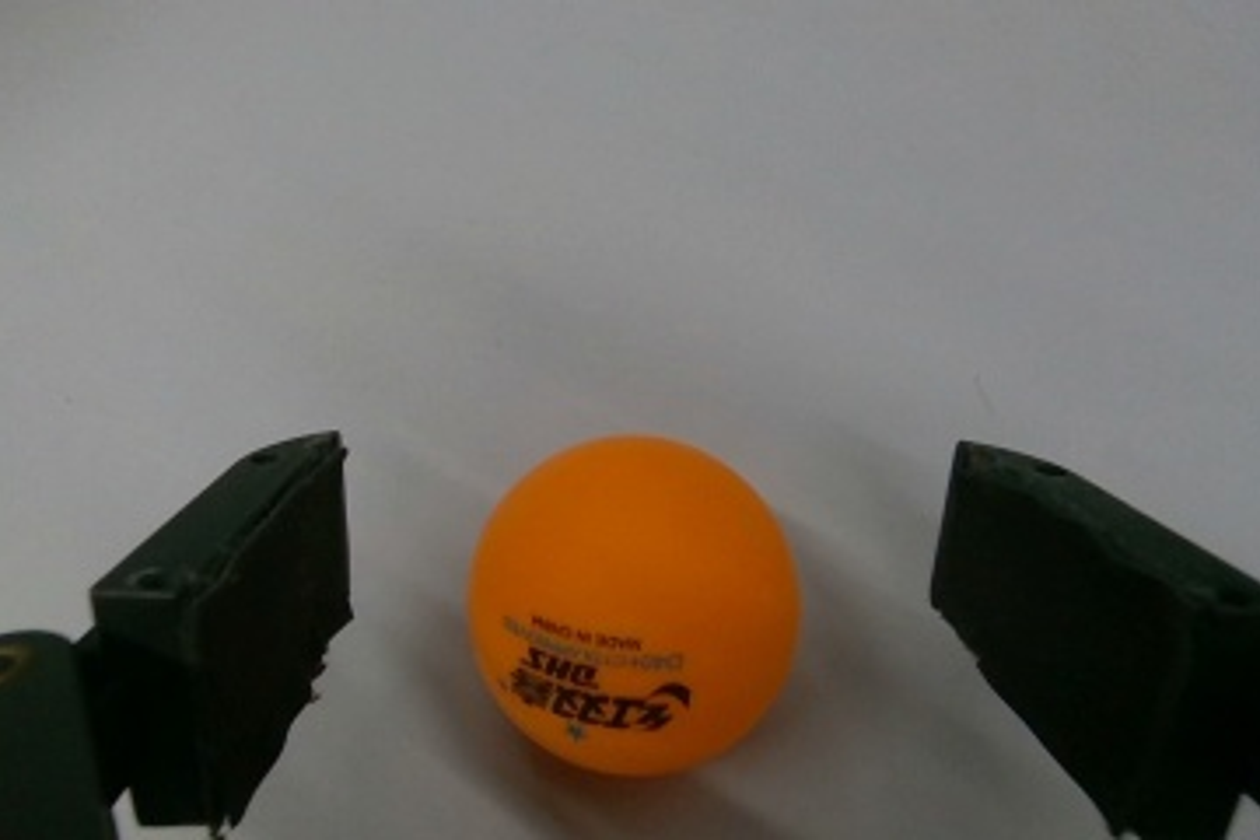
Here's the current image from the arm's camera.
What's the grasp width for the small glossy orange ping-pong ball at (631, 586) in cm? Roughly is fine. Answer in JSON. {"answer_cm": 4}
